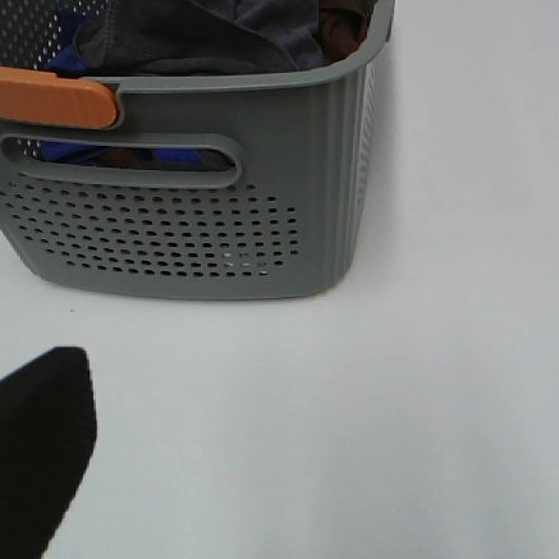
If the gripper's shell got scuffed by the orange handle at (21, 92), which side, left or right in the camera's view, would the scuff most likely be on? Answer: Left
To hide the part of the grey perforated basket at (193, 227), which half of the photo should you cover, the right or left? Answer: Left
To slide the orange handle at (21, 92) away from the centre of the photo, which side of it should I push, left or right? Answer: Right
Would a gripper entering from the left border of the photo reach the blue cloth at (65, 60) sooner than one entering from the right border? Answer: Yes
